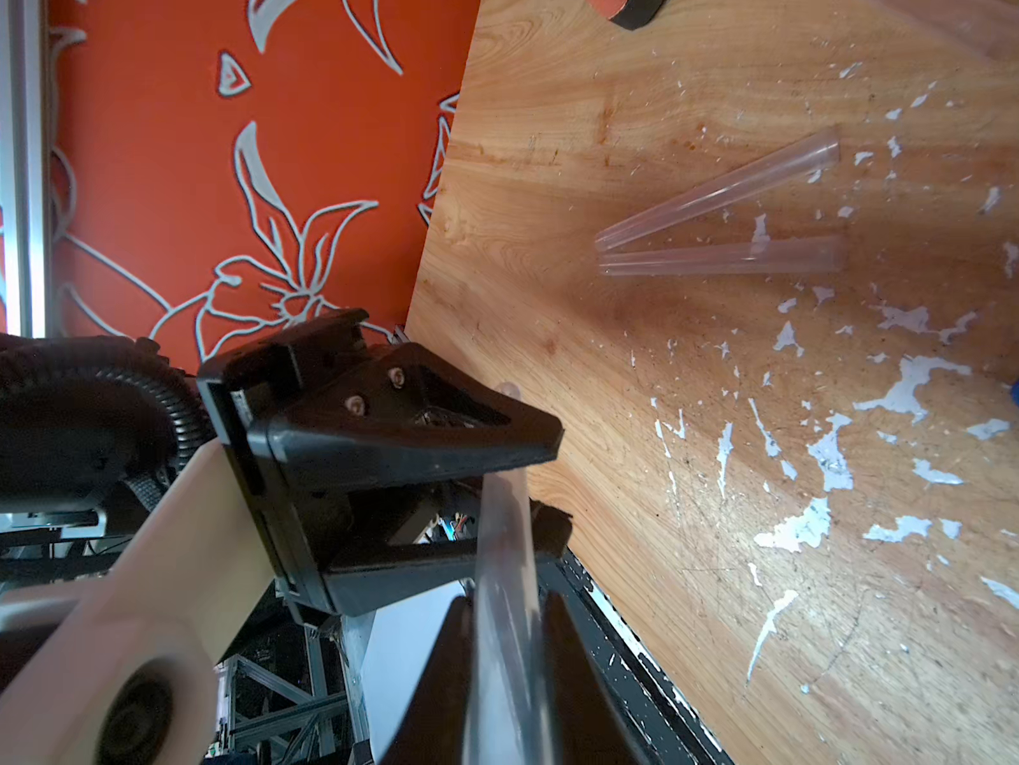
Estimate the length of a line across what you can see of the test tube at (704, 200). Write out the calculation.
Real size ≈ 15.0 cm
Edge pixels: (596, 247), (838, 143)
Size in pixels = √((838 − 596)² + (247 − 143)²) = 263 px
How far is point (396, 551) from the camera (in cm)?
14.2
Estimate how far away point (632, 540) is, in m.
0.277
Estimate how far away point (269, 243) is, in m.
0.577
